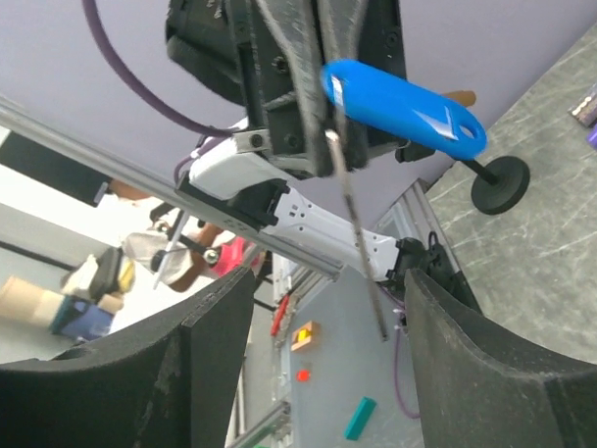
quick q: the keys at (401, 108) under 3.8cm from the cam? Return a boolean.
False
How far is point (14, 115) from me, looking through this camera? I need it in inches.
Approx. 30.1in
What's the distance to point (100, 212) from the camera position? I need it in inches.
Approx. 129.8in
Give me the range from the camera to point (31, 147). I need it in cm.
Approx. 92.1cm
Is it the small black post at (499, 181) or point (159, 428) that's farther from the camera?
The small black post at (499, 181)
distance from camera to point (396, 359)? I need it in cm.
Approx. 73.3cm
